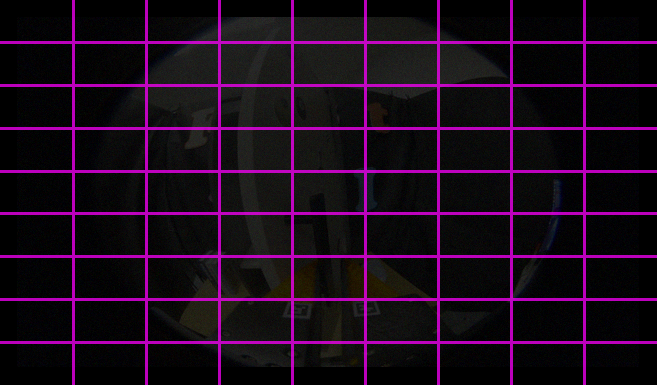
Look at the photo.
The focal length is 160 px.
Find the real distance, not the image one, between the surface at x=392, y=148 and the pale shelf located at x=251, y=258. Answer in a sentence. That's roughly 1134 mm.
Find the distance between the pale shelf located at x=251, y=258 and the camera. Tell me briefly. 456 mm.
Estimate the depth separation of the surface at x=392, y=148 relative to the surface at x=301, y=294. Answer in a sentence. The gap is 963 mm.
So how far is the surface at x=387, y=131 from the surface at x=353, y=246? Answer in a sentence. That's roughly 1001 mm.
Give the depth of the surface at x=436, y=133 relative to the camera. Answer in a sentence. It's 867 mm away.
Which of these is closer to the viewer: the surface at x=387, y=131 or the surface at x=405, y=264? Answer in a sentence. The nearer one is the surface at x=387, y=131.
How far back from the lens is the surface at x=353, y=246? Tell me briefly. 1137 mm, roughly.
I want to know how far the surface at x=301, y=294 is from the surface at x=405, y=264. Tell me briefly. About 1532 mm.
